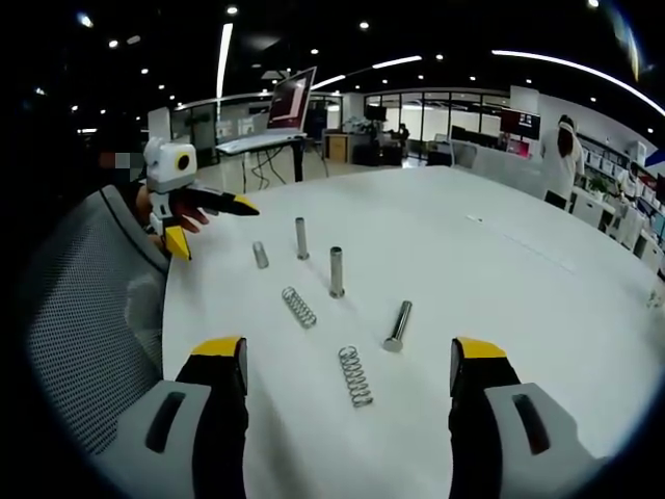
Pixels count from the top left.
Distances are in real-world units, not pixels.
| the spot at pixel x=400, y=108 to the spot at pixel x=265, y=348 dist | 627.2 centimeters |
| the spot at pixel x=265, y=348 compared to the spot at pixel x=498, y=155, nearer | the spot at pixel x=265, y=348 |
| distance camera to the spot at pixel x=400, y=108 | 490.9 centimeters |
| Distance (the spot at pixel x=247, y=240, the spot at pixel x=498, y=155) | 118.8 centimeters |
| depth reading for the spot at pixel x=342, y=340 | 19.0 centimeters |
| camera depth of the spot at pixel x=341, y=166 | 424.5 centimeters |
